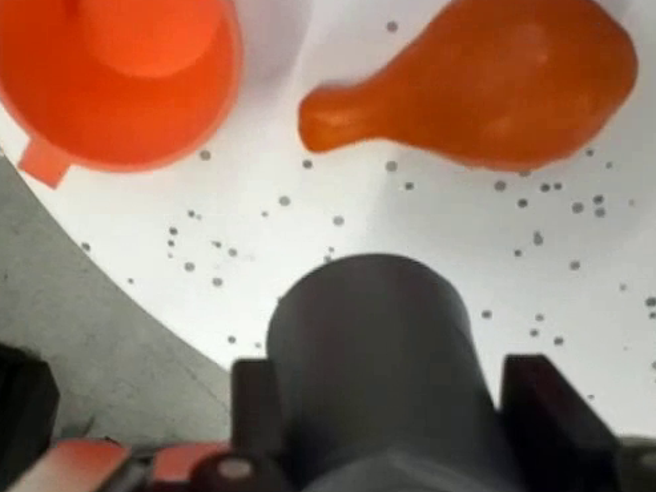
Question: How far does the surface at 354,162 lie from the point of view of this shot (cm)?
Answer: 26.8 cm

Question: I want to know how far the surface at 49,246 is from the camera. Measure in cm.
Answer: 94.1 cm

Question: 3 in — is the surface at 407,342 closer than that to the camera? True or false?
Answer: False

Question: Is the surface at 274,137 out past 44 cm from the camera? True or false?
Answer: False

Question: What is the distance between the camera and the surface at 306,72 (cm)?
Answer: 25.5 cm

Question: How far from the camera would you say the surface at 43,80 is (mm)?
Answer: 231 mm

